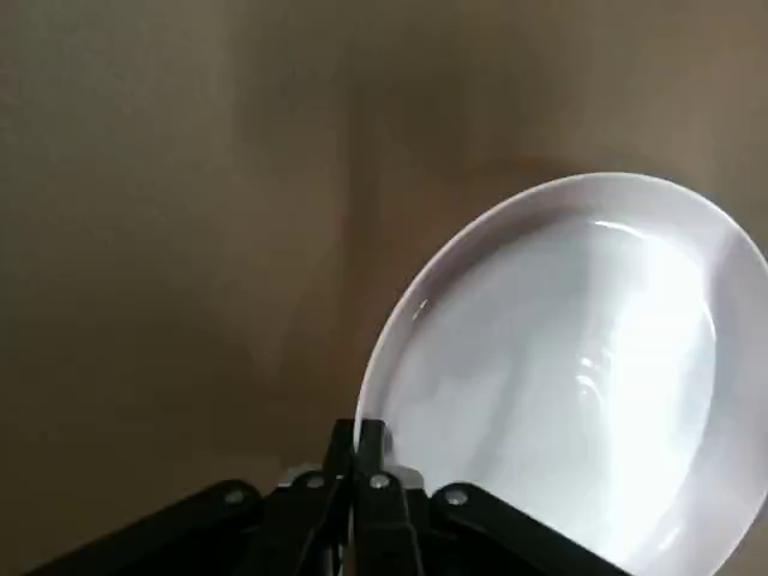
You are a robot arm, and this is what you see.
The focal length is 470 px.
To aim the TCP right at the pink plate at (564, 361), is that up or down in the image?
Up
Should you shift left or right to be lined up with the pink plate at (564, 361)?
Right
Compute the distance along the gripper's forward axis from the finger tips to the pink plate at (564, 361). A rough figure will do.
2cm
